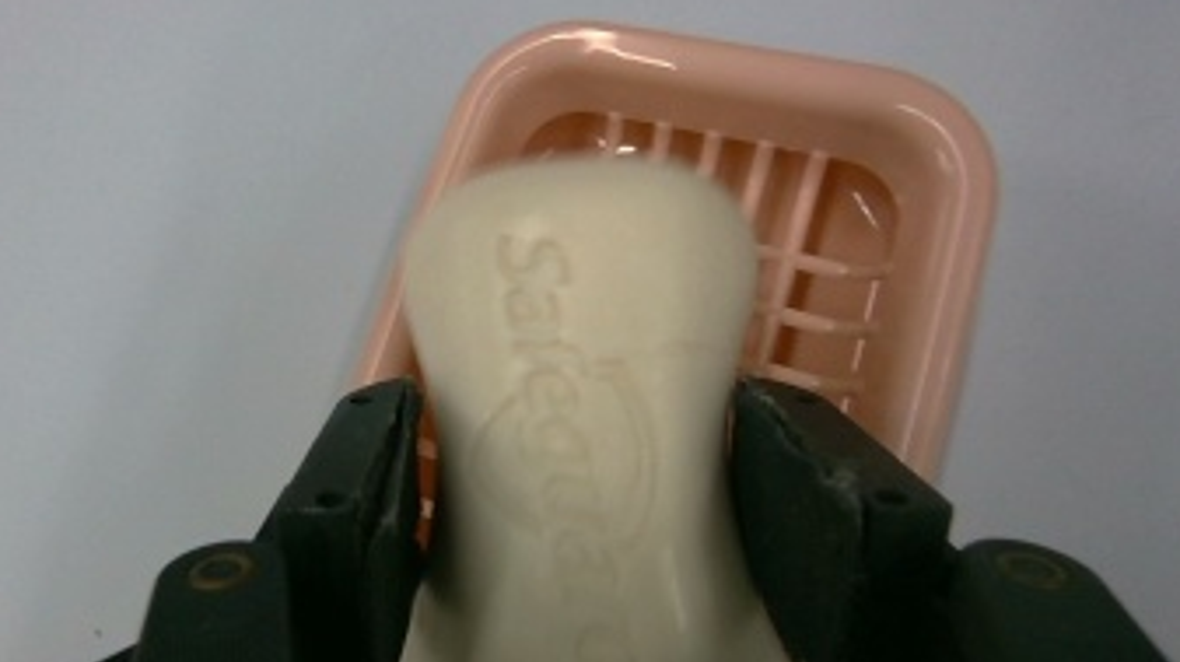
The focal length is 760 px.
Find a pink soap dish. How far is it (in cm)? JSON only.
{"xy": [842, 145], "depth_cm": 11.8}
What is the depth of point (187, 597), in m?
0.064
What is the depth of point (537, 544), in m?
0.081
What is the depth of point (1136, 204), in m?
0.135
